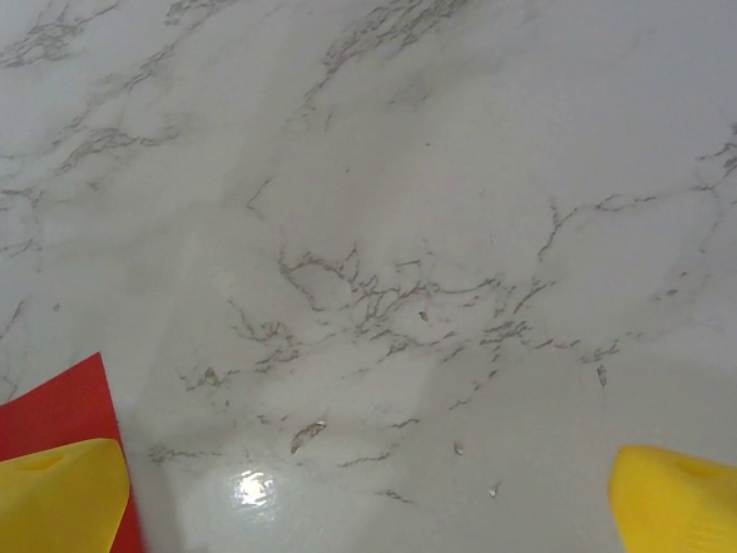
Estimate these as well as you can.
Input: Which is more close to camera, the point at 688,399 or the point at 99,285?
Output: point at 688,399
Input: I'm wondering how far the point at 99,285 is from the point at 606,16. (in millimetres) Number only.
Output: 211
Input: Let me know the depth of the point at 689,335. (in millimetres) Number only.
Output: 132
